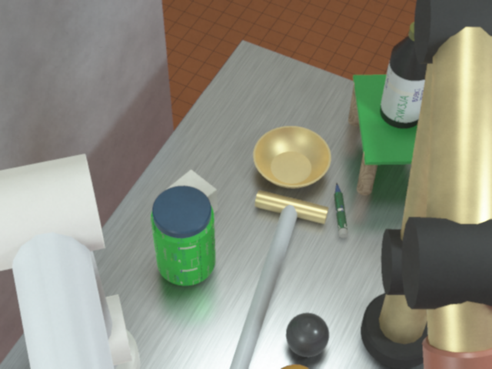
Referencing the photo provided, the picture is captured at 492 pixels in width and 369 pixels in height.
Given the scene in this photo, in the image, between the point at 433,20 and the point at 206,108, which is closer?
the point at 433,20

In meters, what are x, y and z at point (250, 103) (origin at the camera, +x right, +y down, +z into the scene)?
(0.007, -0.138, 1.453)

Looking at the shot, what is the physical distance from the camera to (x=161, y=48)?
5.465ft

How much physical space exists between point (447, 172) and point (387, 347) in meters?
0.456

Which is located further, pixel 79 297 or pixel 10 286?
pixel 10 286

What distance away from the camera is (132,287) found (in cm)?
123.8

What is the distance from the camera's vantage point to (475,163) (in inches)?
29.53

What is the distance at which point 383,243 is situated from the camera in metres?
1.058

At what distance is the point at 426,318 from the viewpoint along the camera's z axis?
3.642 feet

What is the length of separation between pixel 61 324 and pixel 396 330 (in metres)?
0.563

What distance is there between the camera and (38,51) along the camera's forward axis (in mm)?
1281

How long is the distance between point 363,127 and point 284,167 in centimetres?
14.6

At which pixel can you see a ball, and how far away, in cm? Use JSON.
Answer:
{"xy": [307, 334], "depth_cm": 113.3}

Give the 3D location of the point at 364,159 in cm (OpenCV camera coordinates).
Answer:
(17.6, -3.7, 126.8)

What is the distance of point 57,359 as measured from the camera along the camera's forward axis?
68.4 centimetres

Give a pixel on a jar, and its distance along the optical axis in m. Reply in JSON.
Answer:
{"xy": [184, 234], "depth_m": 1.134}

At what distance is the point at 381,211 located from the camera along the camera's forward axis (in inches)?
52.03

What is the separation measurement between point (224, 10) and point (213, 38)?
13.7cm

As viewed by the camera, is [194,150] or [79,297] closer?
[79,297]
